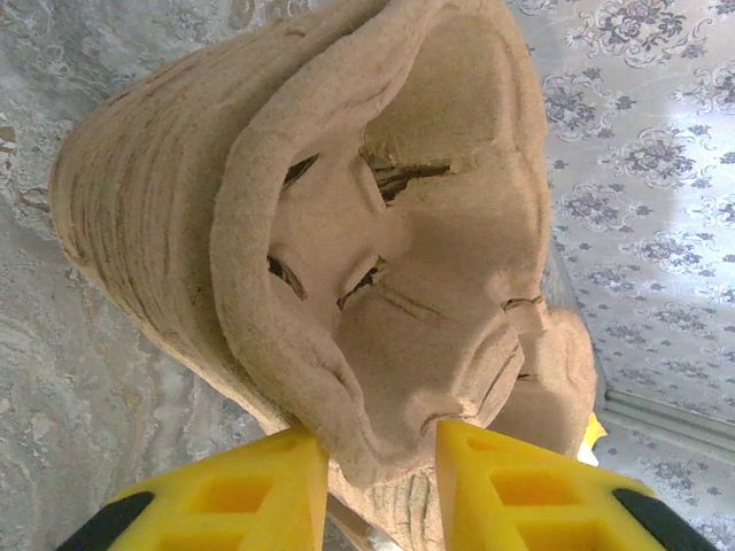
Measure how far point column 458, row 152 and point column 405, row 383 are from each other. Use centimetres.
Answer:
roughly 6.7 cm
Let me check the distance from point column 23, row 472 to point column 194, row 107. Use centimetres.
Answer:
roughly 18.1 cm
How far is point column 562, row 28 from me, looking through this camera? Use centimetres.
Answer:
roughly 32.5 cm
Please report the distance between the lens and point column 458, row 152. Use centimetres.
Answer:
roughly 12.8 cm
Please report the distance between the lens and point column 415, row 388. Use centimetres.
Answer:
roughly 12.0 cm
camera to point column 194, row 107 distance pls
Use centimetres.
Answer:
roughly 7.8 cm
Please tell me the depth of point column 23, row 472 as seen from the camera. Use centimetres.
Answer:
roughly 17.7 cm
